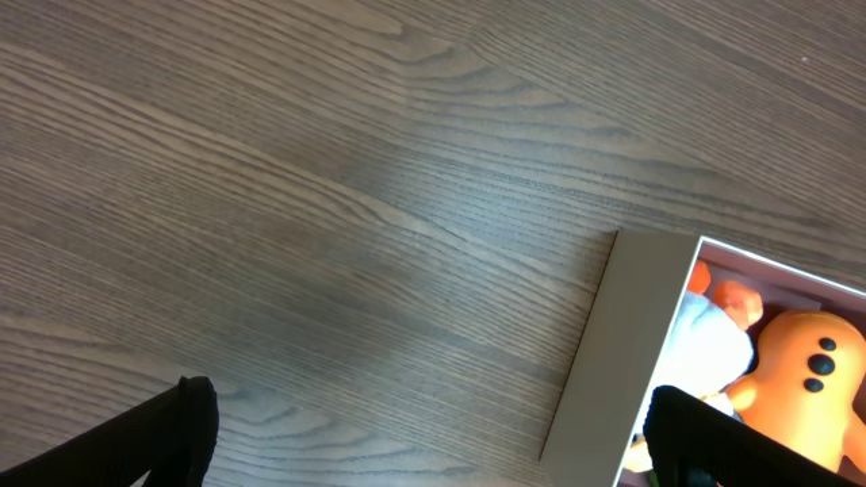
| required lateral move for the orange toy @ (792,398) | right |
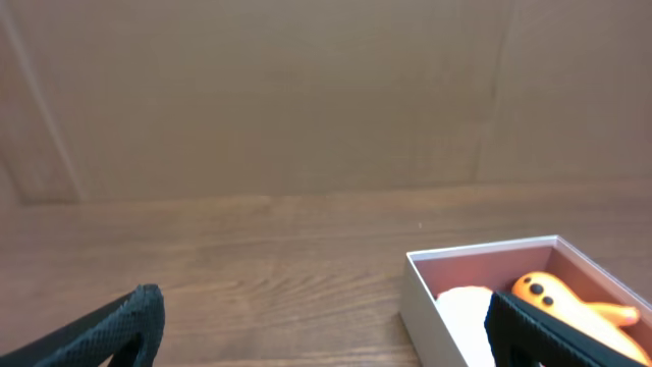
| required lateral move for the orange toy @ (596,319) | right |
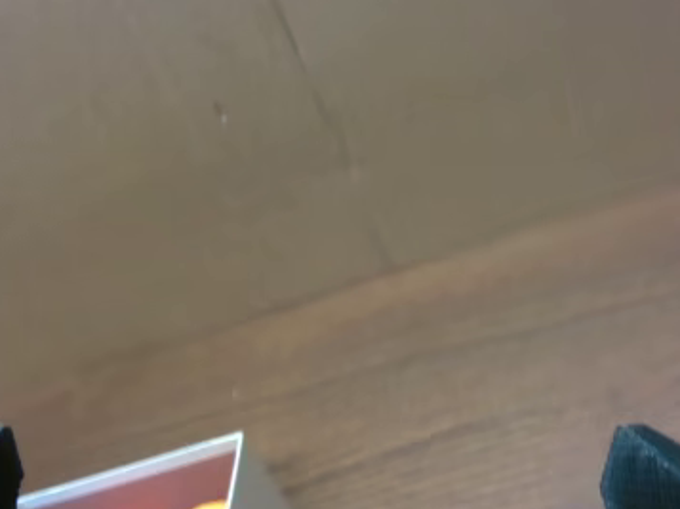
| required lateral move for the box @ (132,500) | left |
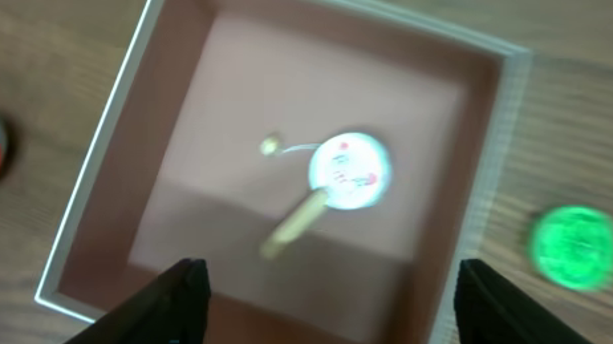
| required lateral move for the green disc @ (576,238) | right |
